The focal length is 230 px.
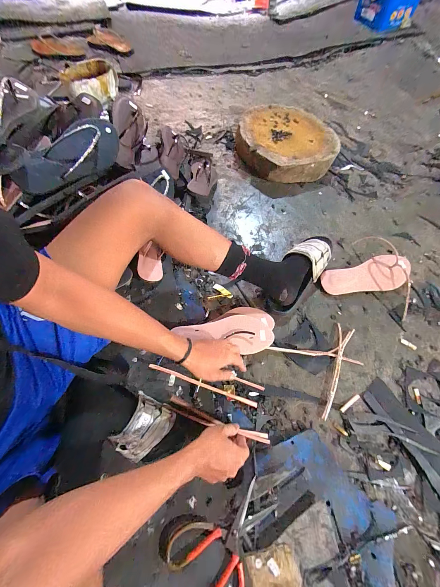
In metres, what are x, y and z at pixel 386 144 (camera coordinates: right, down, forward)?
(0.663, -0.592, 0.936)

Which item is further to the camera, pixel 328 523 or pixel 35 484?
pixel 328 523

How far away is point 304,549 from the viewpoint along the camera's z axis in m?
0.411

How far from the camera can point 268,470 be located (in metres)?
0.453

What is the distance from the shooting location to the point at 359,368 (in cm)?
55.8

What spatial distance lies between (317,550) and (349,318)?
46.0 centimetres

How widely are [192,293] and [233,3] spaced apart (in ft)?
7.215

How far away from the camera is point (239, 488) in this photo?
442mm

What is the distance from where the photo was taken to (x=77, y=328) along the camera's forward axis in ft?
1.108

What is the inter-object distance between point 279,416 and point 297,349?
0.155 m

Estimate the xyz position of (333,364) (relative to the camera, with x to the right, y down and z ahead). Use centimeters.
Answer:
(26.7, 16.9, 55.5)

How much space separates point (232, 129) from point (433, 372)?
1.026m

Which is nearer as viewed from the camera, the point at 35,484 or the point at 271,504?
the point at 35,484

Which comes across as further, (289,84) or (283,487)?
(289,84)

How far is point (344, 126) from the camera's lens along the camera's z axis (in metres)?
1.007

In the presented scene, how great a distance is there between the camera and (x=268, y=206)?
763 millimetres

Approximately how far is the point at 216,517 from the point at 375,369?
458 millimetres

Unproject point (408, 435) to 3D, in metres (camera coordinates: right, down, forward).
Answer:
(0.401, 0.302, 0.499)

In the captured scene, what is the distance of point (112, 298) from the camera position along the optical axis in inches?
13.74

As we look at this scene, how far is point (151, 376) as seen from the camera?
52.2cm

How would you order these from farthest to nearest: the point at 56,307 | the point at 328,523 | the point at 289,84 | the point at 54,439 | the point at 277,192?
the point at 289,84
the point at 277,192
the point at 328,523
the point at 54,439
the point at 56,307

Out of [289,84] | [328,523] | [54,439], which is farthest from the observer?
[289,84]

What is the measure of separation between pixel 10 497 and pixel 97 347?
0.233m
